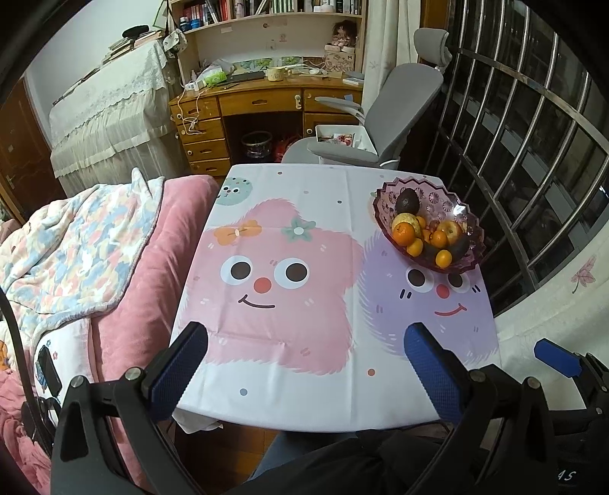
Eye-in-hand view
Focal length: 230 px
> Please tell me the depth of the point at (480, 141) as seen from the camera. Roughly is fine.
522 mm
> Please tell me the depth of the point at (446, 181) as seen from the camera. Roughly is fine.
774 mm
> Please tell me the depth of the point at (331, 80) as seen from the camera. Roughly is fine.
1061 mm
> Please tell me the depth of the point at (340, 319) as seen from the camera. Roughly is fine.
397 mm
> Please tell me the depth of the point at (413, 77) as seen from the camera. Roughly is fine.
600 mm
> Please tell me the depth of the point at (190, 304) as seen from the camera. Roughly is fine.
415 mm
